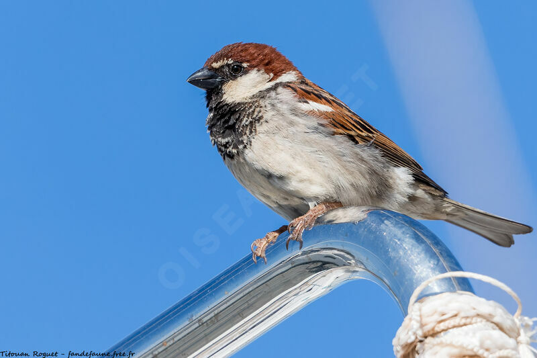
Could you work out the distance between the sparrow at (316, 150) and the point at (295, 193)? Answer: Best guess: 0.7 in.
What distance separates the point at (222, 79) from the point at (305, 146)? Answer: 2.2 in or so.
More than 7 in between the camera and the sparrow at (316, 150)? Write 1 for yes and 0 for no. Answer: 1
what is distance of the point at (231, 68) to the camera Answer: It's roughly 14.5 in from the lens.
